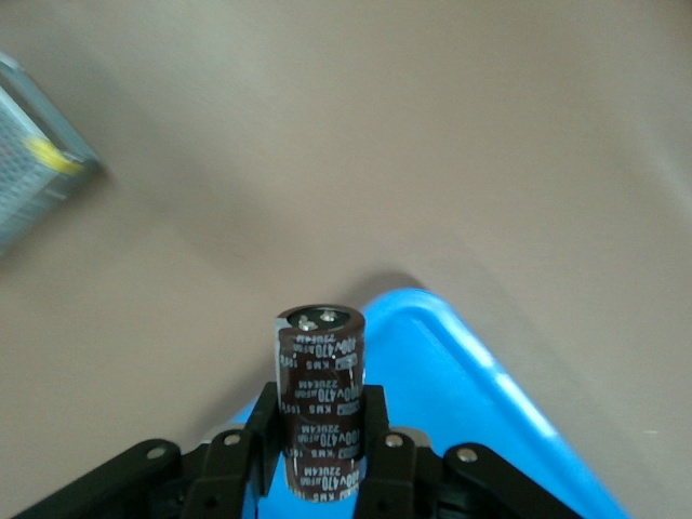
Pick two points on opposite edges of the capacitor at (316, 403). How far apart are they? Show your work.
Real size ≈ 2.8 cm
Opposite edges: (278, 403), (361, 403)
Size in pixels = 361 - 278 = 83 px
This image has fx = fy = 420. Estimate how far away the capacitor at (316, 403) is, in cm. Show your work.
Distance = focal length × real size / size in pixels = 420 × 2.8 / 83 = 14.2 cm
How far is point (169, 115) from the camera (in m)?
0.302
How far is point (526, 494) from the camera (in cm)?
9.4
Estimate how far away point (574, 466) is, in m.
0.314
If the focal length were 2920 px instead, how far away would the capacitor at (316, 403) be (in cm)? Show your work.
Distance = focal length × real size / size in pixels = 2920 × 2.8 / 83 = 98.5 cm
